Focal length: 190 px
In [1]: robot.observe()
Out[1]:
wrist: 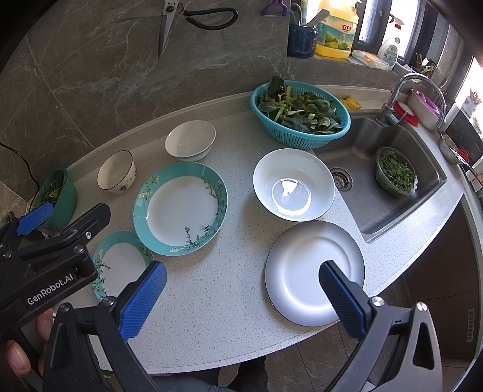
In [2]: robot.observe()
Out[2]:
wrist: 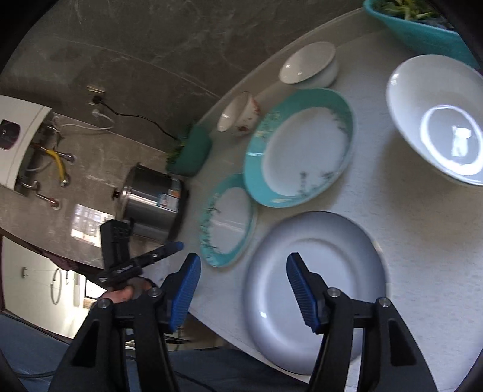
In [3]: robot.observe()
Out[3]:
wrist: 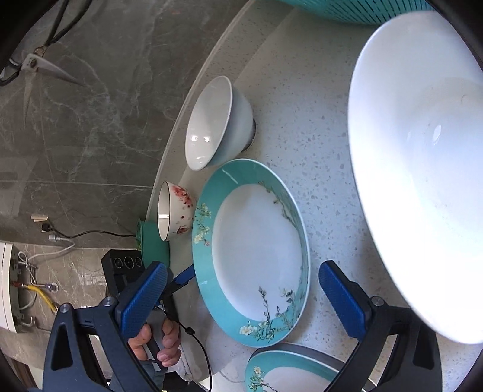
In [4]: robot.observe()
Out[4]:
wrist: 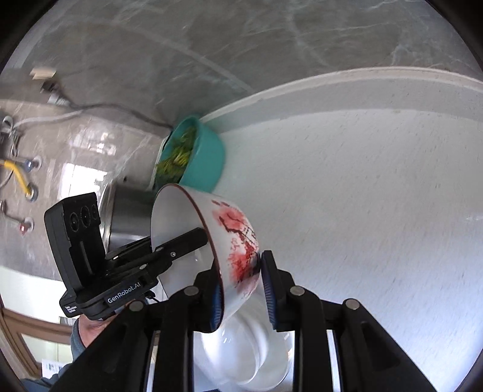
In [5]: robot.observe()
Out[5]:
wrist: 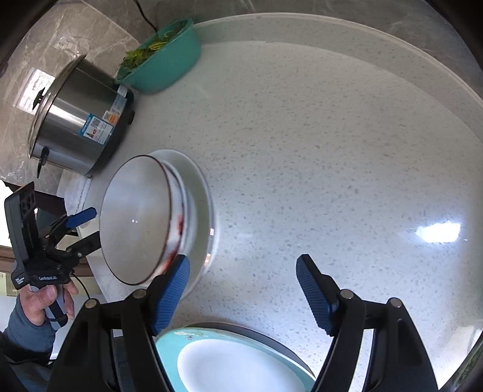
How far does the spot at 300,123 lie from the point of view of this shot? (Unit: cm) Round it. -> ~18 cm.
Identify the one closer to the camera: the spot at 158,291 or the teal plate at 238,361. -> The spot at 158,291.
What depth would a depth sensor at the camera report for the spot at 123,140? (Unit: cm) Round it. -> ~33 cm.
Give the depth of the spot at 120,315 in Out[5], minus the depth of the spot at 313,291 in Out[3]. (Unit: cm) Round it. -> -9 cm.
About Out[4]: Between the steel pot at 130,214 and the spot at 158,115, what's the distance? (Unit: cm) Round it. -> ~25 cm.
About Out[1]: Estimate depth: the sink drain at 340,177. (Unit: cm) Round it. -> ~69 cm.
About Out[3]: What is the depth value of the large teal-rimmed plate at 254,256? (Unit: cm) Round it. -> ~22 cm.
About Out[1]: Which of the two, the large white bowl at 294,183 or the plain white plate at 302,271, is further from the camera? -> The large white bowl.
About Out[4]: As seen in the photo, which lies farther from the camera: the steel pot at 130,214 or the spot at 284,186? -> The steel pot at 130,214.
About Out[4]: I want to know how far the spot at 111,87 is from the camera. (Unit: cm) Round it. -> ~24 cm.
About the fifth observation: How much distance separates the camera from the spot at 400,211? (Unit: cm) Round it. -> ~13 cm.
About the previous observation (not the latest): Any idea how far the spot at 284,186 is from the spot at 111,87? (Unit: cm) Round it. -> ~39 cm.
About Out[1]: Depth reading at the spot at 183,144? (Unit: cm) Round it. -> ~44 cm.
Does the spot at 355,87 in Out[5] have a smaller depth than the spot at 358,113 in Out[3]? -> No.
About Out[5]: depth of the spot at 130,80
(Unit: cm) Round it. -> ~24 cm.
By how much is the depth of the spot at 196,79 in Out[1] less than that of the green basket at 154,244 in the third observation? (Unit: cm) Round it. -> 12 cm.
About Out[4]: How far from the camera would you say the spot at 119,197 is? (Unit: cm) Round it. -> ~35 cm.
